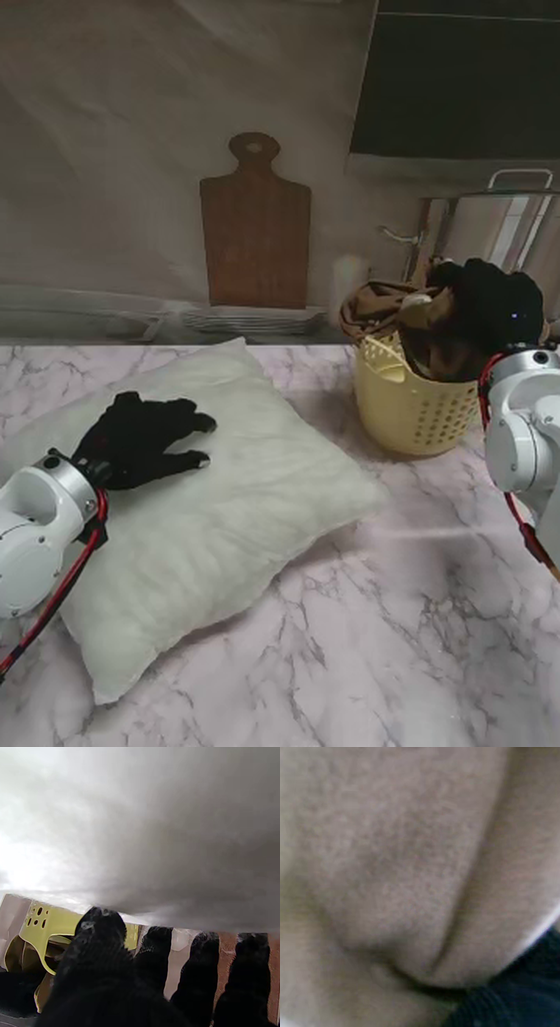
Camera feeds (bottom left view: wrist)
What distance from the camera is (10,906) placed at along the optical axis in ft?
3.195

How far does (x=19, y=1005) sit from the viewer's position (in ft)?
1.221

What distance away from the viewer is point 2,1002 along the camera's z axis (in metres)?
0.366

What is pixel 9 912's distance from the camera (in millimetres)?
968

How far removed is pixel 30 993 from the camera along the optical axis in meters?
0.376

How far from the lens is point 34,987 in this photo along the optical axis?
0.381 meters

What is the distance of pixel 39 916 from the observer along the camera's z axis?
37.7 centimetres
